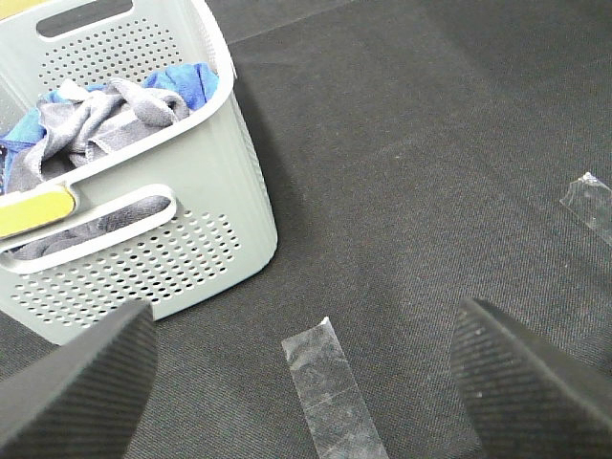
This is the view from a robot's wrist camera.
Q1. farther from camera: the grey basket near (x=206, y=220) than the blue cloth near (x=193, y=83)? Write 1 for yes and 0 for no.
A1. 0

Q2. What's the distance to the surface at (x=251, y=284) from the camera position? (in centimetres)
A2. About 43.9 cm from the camera.

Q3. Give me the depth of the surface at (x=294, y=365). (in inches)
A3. Somewhere near 15.0 in.

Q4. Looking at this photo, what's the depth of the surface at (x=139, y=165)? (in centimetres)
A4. Somewhere near 29.6 cm.

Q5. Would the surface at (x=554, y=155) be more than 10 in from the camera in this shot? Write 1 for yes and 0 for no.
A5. 1

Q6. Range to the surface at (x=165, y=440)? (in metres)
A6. Looks like 0.364 m.

